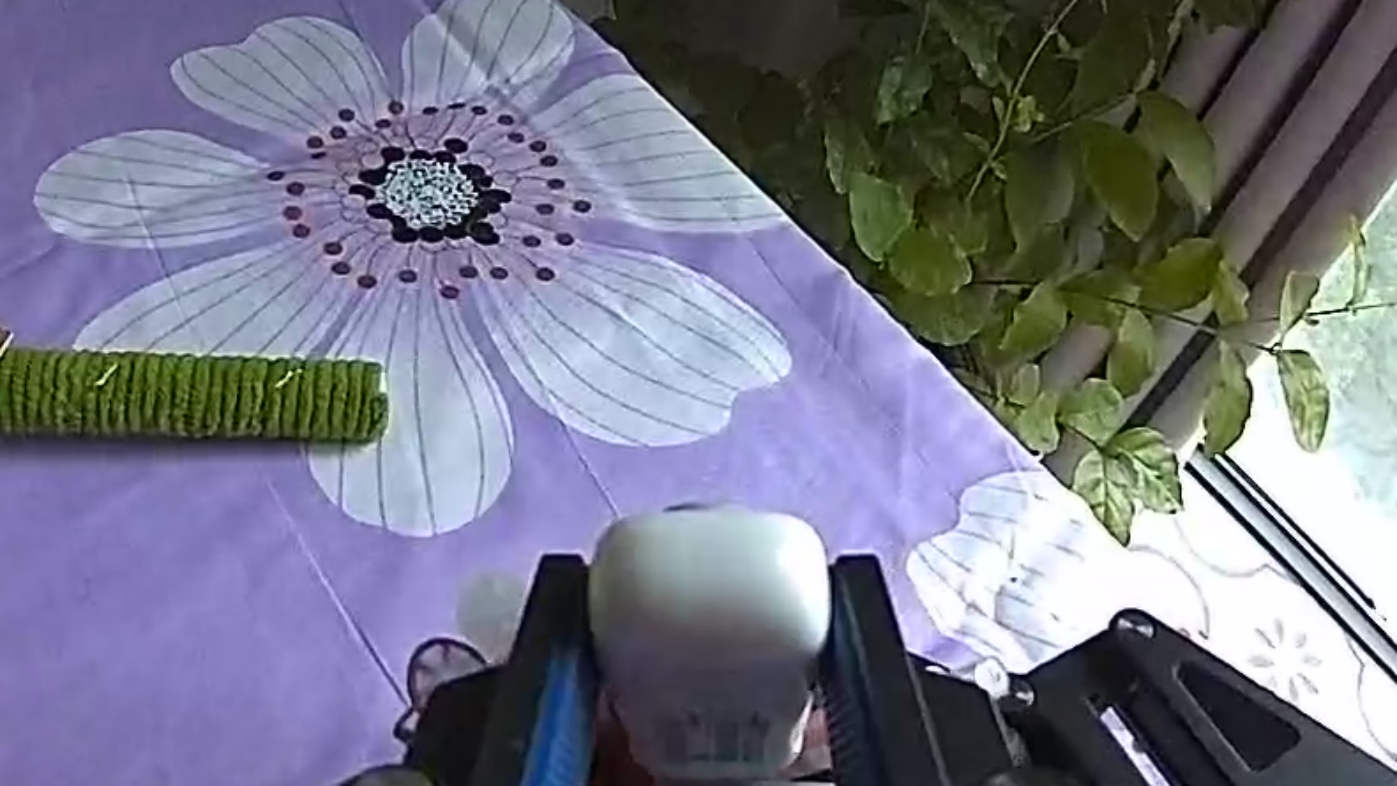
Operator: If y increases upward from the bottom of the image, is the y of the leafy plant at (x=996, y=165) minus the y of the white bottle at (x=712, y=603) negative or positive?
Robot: Positive.
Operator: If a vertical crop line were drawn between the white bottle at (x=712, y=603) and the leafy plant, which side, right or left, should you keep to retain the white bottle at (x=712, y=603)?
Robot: Left.
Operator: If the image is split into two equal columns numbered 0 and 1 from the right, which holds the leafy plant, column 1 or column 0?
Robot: Column 0.
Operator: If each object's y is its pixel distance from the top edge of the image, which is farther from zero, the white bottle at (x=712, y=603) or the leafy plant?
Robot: The white bottle.
